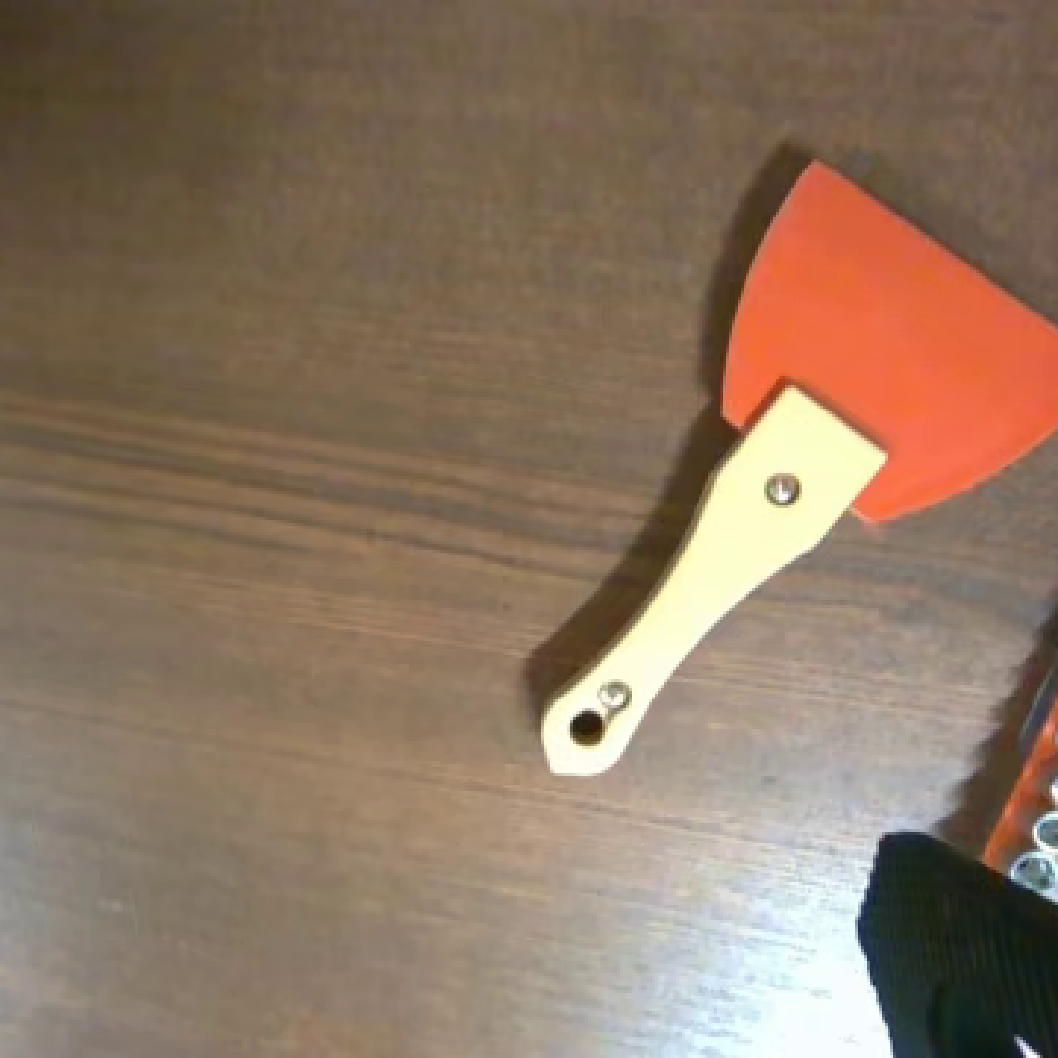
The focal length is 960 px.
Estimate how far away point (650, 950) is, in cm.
30.0
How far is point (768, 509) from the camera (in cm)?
27.0
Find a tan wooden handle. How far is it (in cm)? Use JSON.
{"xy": [792, 480], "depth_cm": 27.0}
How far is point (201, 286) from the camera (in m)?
0.308
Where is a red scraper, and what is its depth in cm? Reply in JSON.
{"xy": [900, 380], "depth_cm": 26.4}
